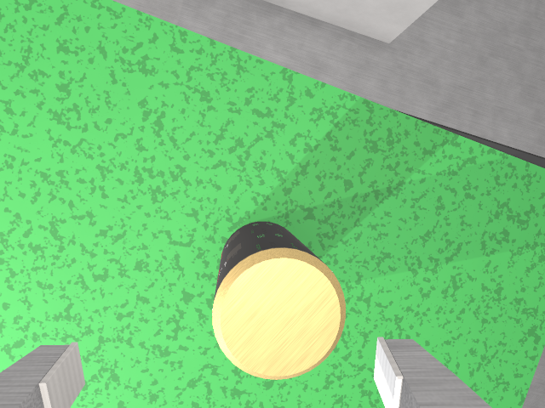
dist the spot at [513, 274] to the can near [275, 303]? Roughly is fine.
~26 centimeters.
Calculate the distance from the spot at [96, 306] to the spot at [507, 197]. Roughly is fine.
~36 centimeters.
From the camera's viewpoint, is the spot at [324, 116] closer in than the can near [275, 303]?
Nope.
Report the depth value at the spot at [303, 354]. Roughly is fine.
~17 centimeters.
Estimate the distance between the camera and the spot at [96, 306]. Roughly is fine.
~28 centimeters.
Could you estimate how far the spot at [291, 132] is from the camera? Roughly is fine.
~29 centimeters.
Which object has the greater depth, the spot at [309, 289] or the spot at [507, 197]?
The spot at [507, 197].
